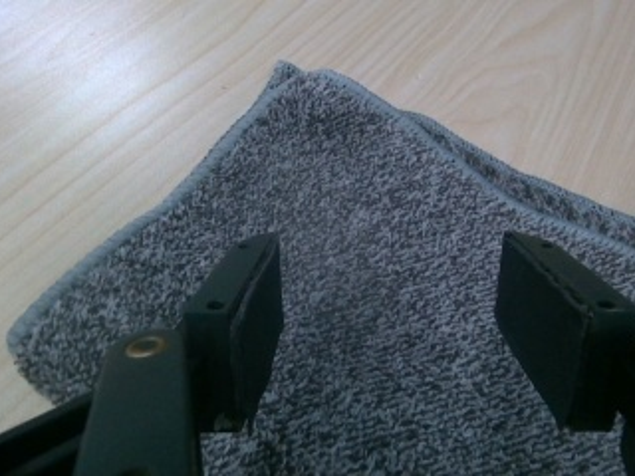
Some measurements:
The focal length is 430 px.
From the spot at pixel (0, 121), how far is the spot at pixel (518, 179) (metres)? Approximately 0.21 metres
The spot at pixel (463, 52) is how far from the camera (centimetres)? Approximately 20 centimetres
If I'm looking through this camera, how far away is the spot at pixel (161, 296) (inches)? Approximately 5 inches
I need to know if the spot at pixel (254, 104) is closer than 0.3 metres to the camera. Yep
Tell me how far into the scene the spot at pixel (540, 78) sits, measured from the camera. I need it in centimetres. Approximately 19 centimetres
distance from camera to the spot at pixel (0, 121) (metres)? Approximately 0.19 metres
